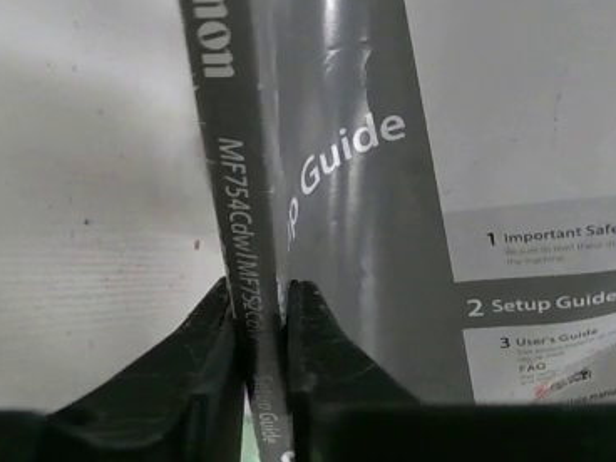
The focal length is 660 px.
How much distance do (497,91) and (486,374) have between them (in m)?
0.098

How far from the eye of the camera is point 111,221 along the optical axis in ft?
0.886

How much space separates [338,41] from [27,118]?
0.140 m

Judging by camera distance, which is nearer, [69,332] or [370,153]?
[370,153]

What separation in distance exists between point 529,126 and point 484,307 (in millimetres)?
60

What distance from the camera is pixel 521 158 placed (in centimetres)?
17.8

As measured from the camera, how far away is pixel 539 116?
0.566 ft

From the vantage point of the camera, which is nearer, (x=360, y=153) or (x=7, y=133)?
(x=360, y=153)

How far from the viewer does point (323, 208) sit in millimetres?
170

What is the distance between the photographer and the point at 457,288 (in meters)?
0.200

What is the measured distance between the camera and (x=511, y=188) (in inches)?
7.16

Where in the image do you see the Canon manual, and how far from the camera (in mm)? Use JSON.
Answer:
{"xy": [328, 77], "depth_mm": 158}

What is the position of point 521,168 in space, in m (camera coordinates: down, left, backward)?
(-0.017, -0.058, -0.179)

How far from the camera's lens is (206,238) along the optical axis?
12.96 inches

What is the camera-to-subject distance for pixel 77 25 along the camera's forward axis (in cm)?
27.2

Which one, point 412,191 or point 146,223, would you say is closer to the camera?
point 412,191

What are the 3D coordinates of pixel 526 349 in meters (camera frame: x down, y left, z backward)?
(0.038, -0.071, -0.214)

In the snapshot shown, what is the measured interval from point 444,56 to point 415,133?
0.85 inches
